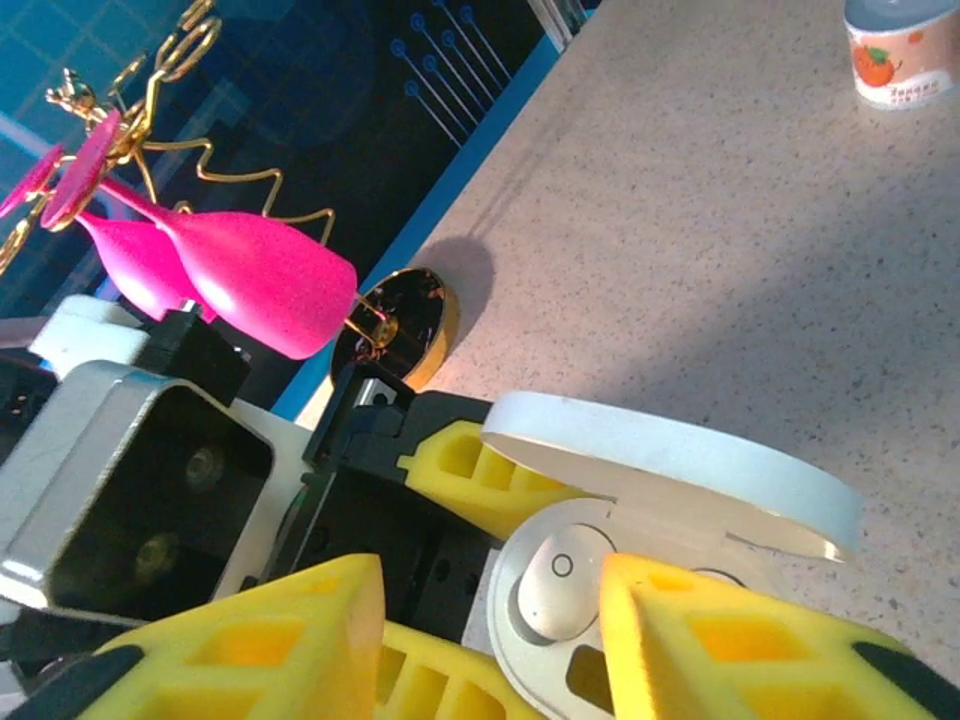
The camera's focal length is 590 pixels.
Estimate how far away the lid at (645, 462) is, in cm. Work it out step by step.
True span ≈ 5.4 cm
Edge pixels: (487, 419), (857, 521)
Apparent span = √((857 − 487)² + (521 − 419)²) = 384 px
Distance = focal length × true span ÷ apparent span = 590 × 5.4 ÷ 384 = 8.3 cm
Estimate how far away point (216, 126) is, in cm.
56.9
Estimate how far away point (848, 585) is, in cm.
29.0
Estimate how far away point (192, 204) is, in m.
0.574
